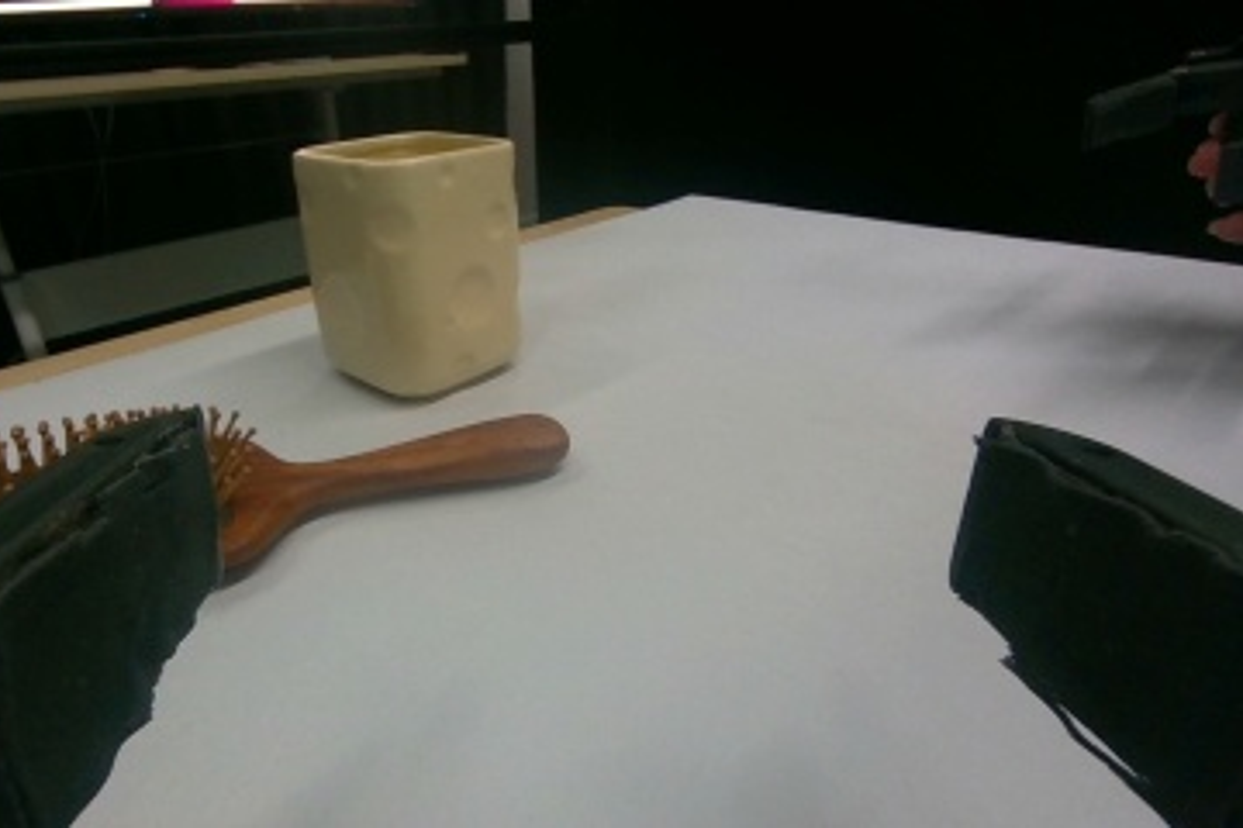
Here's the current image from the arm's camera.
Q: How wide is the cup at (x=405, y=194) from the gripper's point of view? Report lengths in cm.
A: Roughly 10 centimeters.
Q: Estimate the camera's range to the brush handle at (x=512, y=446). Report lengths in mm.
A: Roughly 283 millimeters.
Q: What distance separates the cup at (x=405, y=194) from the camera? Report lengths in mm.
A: Roughly 309 millimeters.
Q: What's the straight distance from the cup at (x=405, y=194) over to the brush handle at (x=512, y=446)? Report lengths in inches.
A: Roughly 5 inches.
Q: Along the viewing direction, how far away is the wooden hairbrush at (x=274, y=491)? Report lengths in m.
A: Roughly 0.26 meters.
